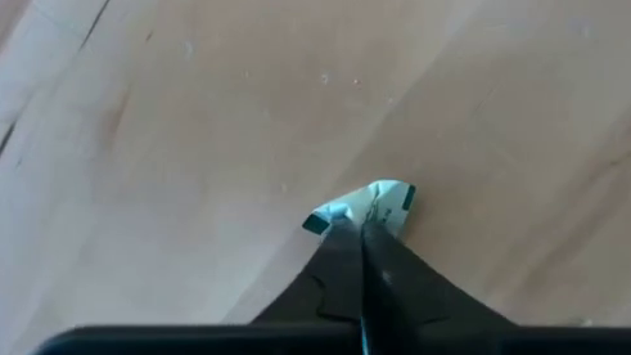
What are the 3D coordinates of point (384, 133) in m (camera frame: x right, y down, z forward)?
(0.017, -0.011, 0.100)

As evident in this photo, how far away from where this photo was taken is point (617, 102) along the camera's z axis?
0.096m

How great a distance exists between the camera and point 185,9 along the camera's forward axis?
95 millimetres

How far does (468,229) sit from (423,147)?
0.024 m

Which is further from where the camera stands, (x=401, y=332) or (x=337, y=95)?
(x=337, y=95)

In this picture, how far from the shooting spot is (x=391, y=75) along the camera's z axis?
9.7cm

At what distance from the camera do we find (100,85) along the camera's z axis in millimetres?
100

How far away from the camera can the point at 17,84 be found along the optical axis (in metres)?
0.101

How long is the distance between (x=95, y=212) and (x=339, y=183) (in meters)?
0.063

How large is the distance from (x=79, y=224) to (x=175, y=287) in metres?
0.030

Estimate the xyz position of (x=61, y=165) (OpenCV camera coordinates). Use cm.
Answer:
(-6.4, -0.3, 10.5)

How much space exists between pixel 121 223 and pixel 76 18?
0.050m

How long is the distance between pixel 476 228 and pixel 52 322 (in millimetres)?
117

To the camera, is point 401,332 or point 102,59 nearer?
point 401,332

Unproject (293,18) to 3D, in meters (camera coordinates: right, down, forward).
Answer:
(-0.005, -0.036, 0.095)

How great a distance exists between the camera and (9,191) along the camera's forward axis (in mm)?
108

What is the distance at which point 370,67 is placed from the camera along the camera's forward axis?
0.097m

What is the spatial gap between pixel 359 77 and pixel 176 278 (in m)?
0.070

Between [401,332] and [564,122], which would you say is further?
[564,122]

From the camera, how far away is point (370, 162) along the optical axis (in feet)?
0.334

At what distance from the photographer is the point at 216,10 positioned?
9.5 centimetres
